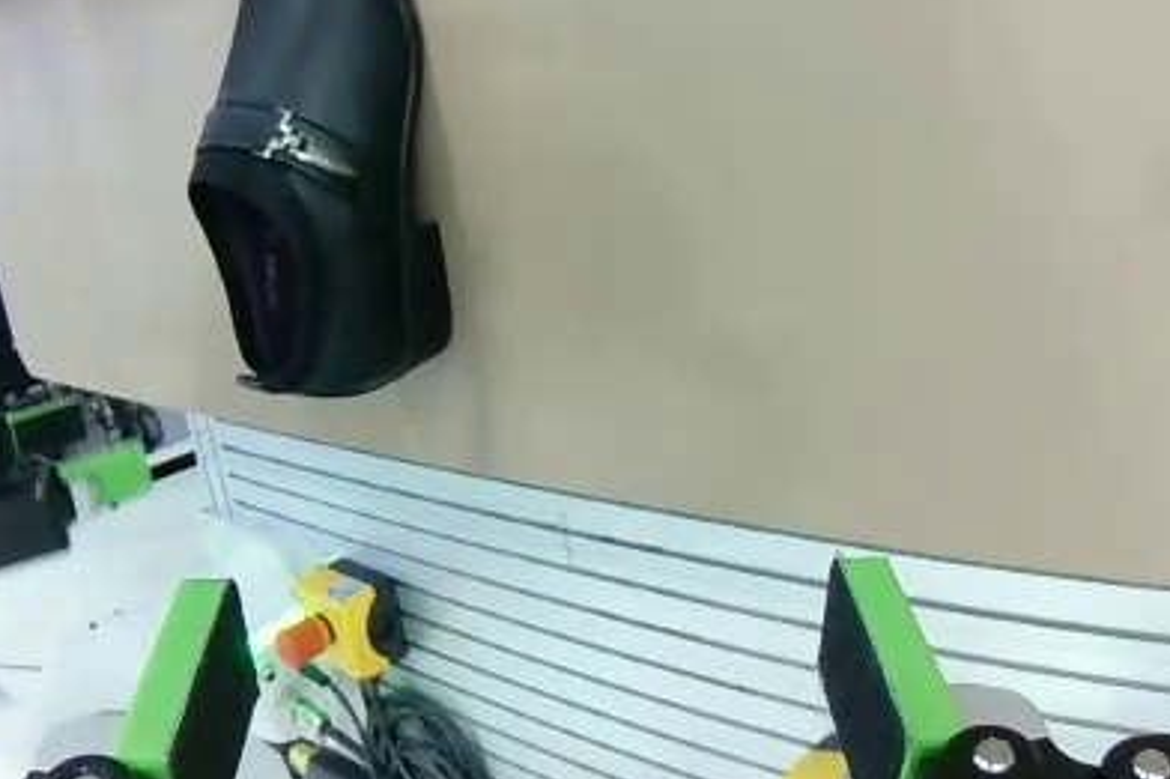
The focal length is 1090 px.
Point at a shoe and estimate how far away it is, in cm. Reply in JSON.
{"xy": [329, 264], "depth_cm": 48.0}
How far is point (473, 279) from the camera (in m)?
0.522
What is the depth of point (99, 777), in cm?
9.2
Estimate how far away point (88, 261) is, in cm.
83.5
